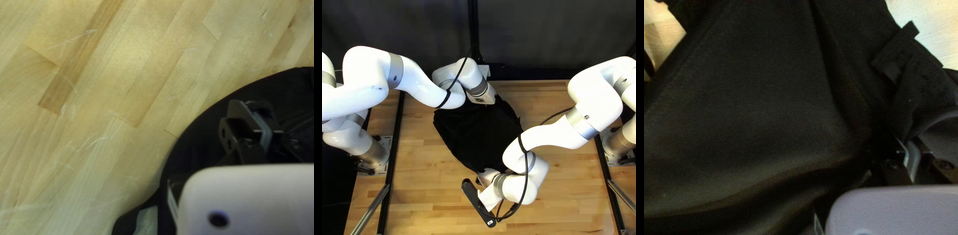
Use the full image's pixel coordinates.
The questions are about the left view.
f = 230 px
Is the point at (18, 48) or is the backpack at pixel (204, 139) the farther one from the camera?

In terms of distance to the camera, between the point at (18, 48) and the backpack at pixel (204, 139) the larger belongs to the backpack at pixel (204, 139).

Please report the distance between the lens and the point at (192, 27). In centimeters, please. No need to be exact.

In this image, the depth of the point at (192, 27) is roughly 21 cm.

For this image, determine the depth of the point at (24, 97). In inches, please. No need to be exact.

From where the picture was taken, the point at (24, 97) is about 6 in away.

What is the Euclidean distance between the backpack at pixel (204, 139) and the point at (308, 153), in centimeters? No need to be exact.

In the real scene, the backpack at pixel (204, 139) and the point at (308, 153) are separated by 14 cm, point to point.

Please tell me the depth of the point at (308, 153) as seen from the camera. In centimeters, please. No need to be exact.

Along the camera's viewing axis, the point at (308, 153) is 11 cm out.

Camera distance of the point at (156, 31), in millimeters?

From the lens, the point at (156, 31) is about 196 mm away.

